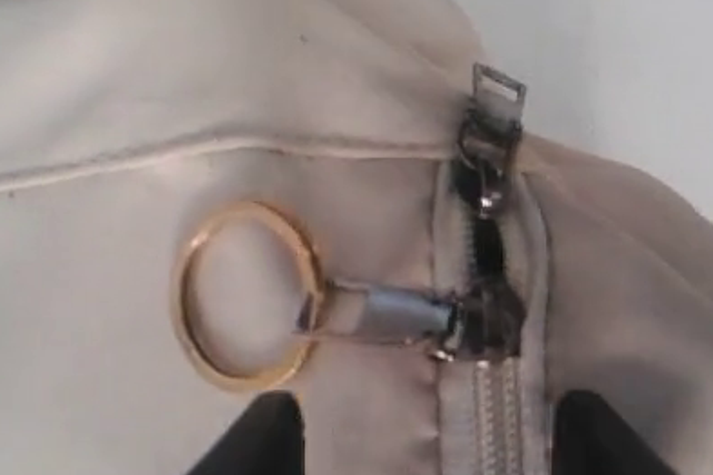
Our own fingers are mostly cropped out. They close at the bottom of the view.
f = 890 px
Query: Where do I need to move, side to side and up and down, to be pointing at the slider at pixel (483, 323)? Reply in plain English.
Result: You point straight at the slider at pixel (483, 323) after moving 9mm right and 9mm up.
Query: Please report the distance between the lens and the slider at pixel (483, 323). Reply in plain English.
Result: By my estimate, the slider at pixel (483, 323) is 136mm from the camera.
